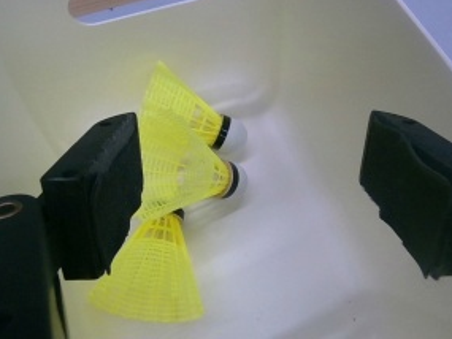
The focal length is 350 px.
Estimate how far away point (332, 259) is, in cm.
23.9
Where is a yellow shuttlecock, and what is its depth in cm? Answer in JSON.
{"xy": [219, 129], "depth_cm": 24.7}
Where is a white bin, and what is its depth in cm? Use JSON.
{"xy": [297, 46], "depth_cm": 22.5}
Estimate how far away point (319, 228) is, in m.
0.246
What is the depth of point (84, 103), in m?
0.243
